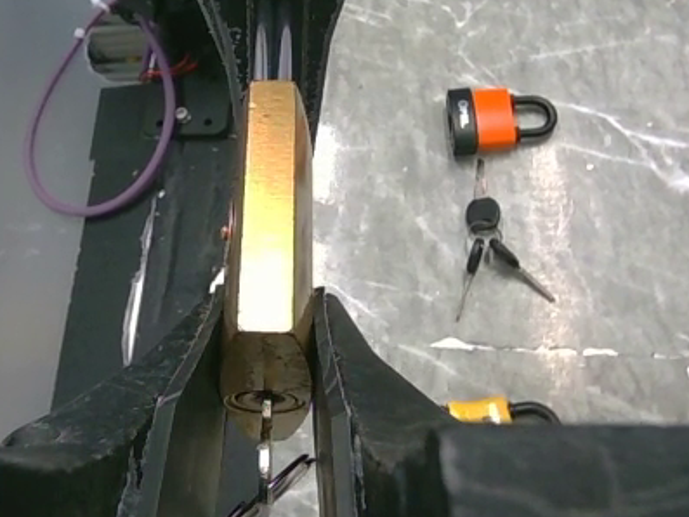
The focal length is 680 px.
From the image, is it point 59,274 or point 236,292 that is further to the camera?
point 59,274

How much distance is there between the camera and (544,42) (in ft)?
1.641

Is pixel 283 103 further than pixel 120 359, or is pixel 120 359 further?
pixel 120 359

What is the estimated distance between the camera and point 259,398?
121 mm

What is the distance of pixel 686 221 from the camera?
0.448 meters

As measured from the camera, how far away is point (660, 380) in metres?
0.422

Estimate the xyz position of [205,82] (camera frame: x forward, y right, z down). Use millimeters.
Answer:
(522, -109, -138)

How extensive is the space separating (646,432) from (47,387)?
0.499 metres

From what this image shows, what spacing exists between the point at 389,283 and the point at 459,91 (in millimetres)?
142

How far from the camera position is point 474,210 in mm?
464

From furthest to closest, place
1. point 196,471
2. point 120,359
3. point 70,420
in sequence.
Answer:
point 120,359 → point 196,471 → point 70,420

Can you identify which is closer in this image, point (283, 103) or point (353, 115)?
point (283, 103)

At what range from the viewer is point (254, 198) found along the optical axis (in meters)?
0.117

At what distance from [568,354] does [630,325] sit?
0.139ft

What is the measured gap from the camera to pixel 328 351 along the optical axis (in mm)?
105

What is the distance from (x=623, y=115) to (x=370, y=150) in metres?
0.174

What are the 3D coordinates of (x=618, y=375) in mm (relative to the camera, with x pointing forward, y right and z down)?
(427, 164, 70)

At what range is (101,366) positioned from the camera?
471 millimetres

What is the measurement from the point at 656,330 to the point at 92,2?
50.6 centimetres

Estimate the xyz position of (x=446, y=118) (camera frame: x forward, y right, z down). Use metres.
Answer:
(0.493, 0.073, -0.101)

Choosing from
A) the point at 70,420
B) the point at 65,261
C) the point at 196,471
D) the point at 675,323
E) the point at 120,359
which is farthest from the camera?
the point at 65,261

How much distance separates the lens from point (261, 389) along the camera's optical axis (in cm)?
12.0

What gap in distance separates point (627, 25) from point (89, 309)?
438mm
